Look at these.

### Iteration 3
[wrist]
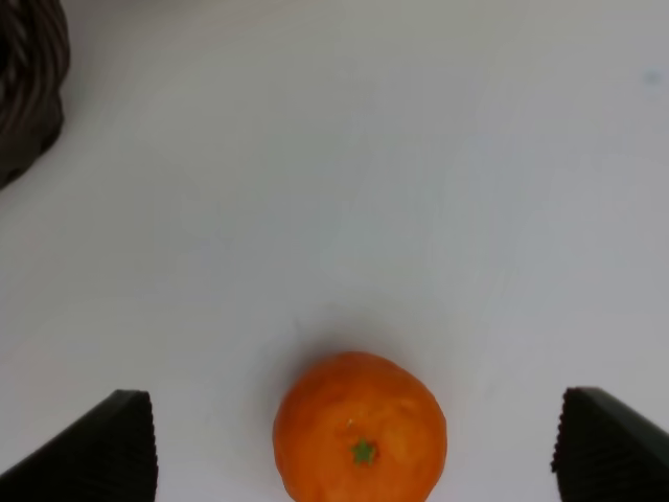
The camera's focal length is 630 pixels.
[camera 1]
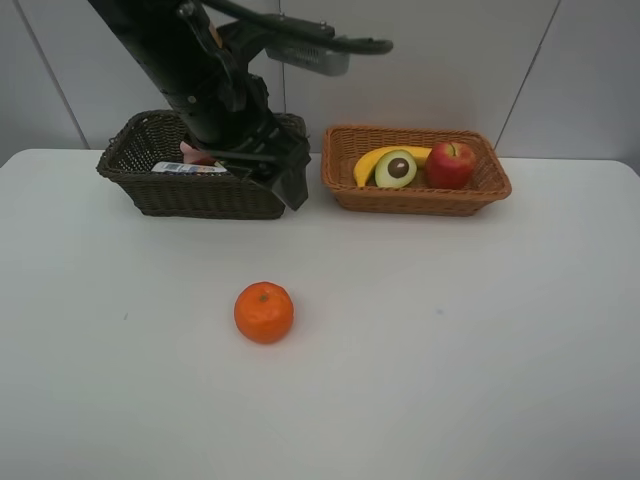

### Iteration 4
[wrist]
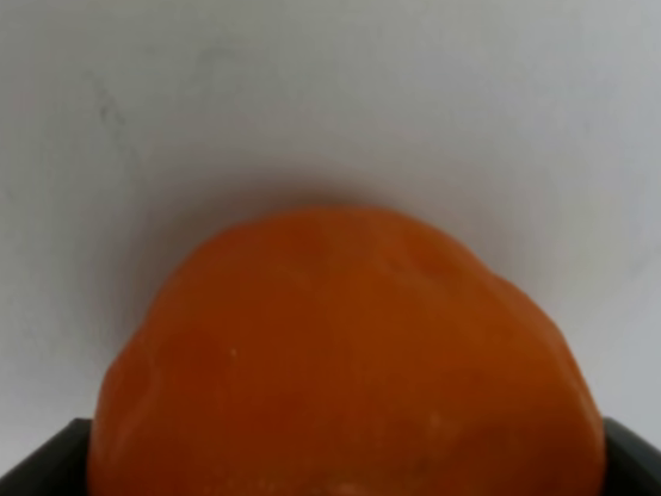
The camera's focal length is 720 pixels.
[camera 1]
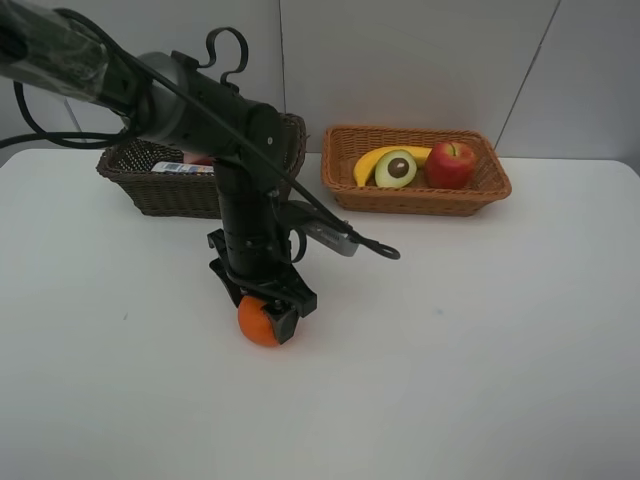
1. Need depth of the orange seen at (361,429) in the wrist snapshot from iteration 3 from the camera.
I'd say 24.5cm.
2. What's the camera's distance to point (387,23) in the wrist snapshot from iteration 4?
Close to 10.4cm.
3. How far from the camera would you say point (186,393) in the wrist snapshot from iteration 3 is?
Looks like 29.2cm.
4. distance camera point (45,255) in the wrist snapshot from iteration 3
Roughly 28.9cm from the viewpoint.
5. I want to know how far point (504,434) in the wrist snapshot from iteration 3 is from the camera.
It's 30.7cm away.
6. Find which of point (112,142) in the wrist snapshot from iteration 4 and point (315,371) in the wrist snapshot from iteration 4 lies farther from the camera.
The farther one is point (112,142) in the wrist snapshot from iteration 4.
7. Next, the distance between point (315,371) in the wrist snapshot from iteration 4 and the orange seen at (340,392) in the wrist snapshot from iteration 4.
They're about 0.3cm apart.
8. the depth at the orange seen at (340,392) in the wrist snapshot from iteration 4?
Roughly 7.6cm from the viewpoint.
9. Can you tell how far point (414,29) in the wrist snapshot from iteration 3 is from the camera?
About 30.8cm.
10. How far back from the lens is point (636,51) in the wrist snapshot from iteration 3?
31.7cm or so.
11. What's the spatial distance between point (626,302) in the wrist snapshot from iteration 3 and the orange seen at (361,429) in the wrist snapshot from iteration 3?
Looks like 15.5cm.
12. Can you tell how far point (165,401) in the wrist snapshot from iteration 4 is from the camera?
The camera is 7.9cm from point (165,401) in the wrist snapshot from iteration 4.
